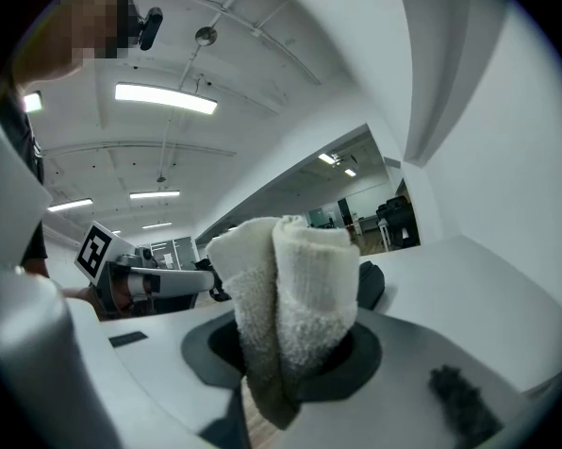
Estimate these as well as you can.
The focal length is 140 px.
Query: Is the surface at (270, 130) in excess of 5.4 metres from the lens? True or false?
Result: false
